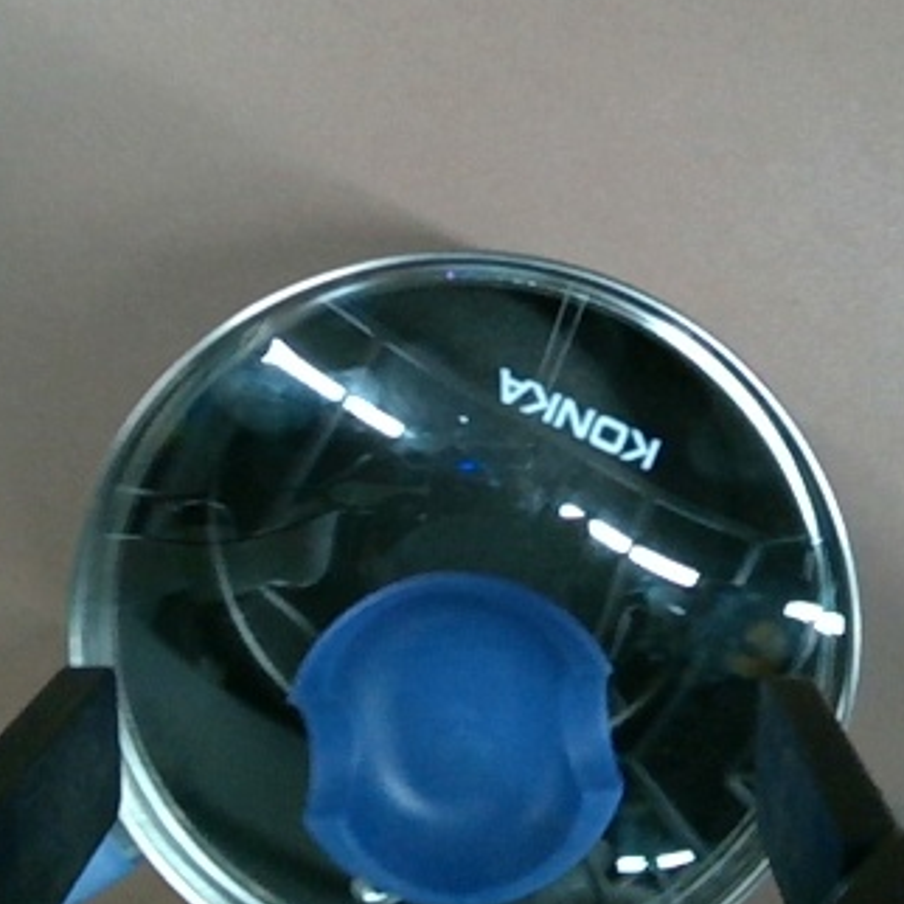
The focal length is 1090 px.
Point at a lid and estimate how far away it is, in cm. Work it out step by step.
Pixel: (520, 425)
Endpoints: (71, 620), (857, 620)
Size in pixels = 857 - 71 = 786 px
Real size ≈ 16.9 cm
Distance from the camera = focal length × real size / size in pixels = 1090 × 16.9 / 786 = 23.4 cm
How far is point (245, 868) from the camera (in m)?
0.245
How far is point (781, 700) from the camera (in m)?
0.141
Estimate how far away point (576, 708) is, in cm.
19.2
